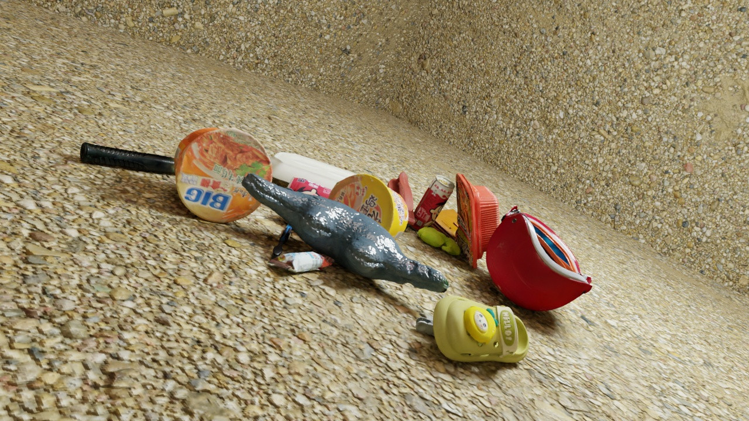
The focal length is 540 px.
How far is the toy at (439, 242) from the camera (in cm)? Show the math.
Endpoints: (417, 230), (460, 252)
True span ≈ 10.7 cm
Span in the image = √((460 - 417)² + (252 - 230)²) = 48 px
Depth = focal length × true span / span in the image = 540 × 10.7 / 48 = 120.4 cm
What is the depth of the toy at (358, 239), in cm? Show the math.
Endpoints: (243, 179), (444, 291)
True span ≈ 37.1 cm
Span in the image = √((444 - 243)² + (291 - 179)²) = 230 px
Depth = focal length × true span / span in the image = 540 × 37.1 / 230 = 87.1 cm
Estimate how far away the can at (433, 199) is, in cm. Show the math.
Endpoints: (447, 177), (415, 230)
True span ≈ 14.1 cm
Span in the image = √((447 - 415)² + (230 - 177)²) = 62 px
Depth = focal length × true span / span in the image = 540 × 14.1 / 62 = 122.8 cm
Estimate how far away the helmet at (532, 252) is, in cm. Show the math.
Endpoints: (501, 217), (571, 301)
True span ≈ 21.6 cm
Span in the image = √((571 - 501)² + (301 - 217)²) = 109 px
Depth = focal length × true span / span in the image = 540 × 21.6 / 109 = 107.0 cm
